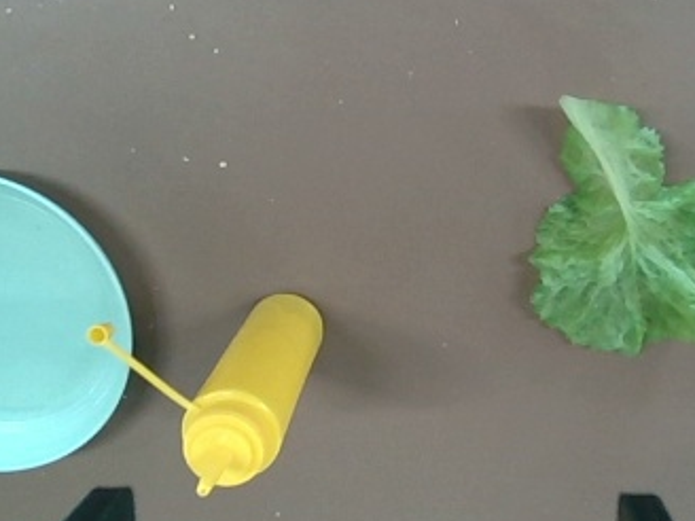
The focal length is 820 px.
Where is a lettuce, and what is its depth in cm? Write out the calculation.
Position in the image: (624, 250)
Edges: (612, 350), (650, 125)
Size in the image = √((650 - 612)² + (350 - 125)²) = 228 px
Real size ≈ 14.2 cm
Depth = focal length × real size / size in the image = 820 × 14.2 / 228 = 51.1 cm
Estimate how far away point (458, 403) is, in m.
0.534
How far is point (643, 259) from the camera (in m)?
0.486
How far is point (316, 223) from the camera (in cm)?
50.7
